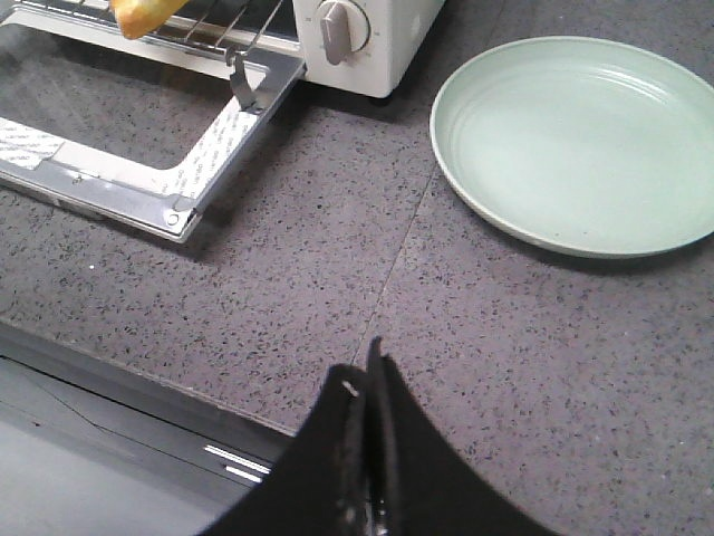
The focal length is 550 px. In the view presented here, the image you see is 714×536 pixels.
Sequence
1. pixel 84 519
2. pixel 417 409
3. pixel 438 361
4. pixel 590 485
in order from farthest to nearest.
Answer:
1. pixel 84 519
2. pixel 438 361
3. pixel 590 485
4. pixel 417 409

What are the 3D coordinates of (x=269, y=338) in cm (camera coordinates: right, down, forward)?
(-4.7, 4.7, 31.1)

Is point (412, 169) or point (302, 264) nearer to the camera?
point (302, 264)

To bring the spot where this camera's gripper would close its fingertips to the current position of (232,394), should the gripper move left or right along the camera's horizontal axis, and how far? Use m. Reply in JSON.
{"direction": "left", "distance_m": 0.067}

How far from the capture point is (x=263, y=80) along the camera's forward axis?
0.378 metres

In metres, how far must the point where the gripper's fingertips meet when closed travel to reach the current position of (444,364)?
0.188

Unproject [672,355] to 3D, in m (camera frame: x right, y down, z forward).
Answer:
(0.169, 0.053, 0.294)

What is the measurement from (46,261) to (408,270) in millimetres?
227

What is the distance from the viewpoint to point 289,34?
40.4 cm

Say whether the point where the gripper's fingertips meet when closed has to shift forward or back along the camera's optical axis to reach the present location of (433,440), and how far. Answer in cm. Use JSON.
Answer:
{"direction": "back", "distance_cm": 3.4}

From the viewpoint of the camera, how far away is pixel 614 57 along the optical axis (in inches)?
16.00

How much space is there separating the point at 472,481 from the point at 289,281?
266 mm

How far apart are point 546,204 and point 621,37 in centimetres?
20.5

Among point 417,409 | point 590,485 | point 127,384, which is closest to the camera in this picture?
point 417,409

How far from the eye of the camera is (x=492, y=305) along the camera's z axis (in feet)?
1.037

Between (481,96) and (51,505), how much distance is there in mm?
1087

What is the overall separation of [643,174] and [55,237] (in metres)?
0.384

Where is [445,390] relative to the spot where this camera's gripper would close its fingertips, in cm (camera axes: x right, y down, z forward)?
(4.5, 3.9, 17.2)

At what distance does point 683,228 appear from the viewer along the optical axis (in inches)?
12.68

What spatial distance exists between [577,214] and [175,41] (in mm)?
306

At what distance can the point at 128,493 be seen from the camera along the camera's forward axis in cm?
104.3

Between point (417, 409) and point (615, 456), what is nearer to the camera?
point (417, 409)

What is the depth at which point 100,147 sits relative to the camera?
15.93 inches

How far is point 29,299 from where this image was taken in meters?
0.332

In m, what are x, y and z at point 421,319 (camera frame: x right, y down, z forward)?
(0.039, 0.037, 0.313)

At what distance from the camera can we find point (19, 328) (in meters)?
0.320

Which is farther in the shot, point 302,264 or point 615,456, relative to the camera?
point 302,264
